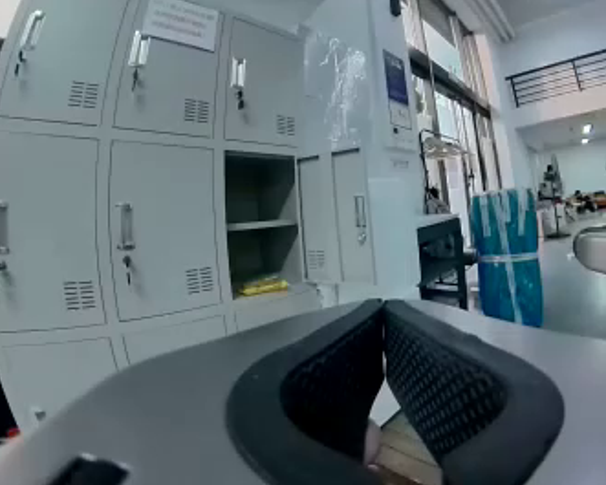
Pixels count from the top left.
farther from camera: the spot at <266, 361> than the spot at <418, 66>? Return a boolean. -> false
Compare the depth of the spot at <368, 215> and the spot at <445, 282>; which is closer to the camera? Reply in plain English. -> Of the spot at <368, 215> and the spot at <445, 282>, the lower depth value goes to the spot at <368, 215>.
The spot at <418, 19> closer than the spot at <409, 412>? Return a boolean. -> false
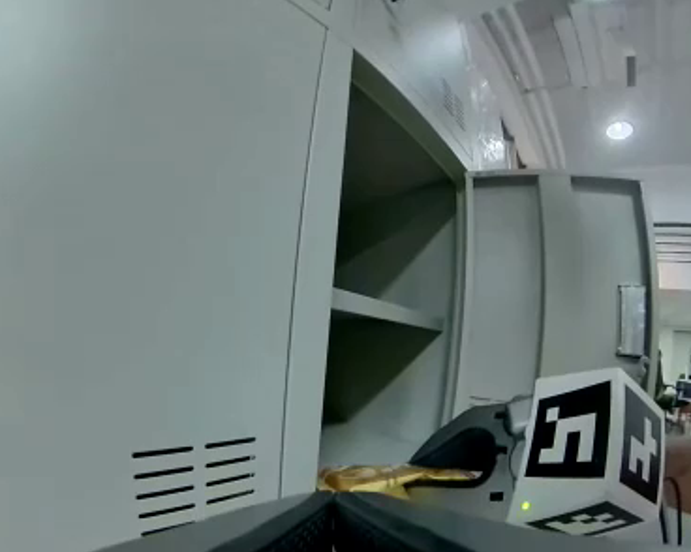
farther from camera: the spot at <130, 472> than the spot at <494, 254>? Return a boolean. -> false
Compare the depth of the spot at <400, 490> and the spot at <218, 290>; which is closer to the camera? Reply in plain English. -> Of the spot at <400, 490> and the spot at <218, 290>, the lower depth value goes to the spot at <218, 290>.
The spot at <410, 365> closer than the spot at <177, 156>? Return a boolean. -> false
